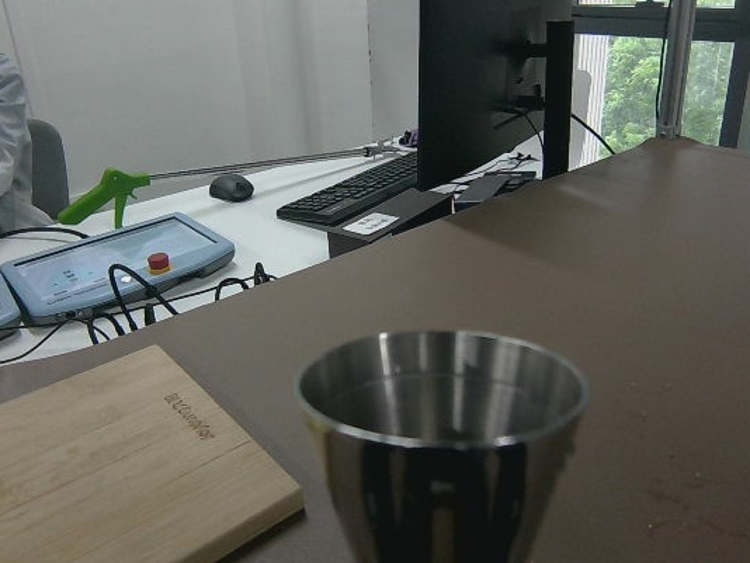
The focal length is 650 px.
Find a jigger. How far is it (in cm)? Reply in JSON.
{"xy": [466, 496], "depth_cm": 18.0}
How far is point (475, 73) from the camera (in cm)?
93.5
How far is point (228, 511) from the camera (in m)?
0.405
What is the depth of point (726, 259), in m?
0.740
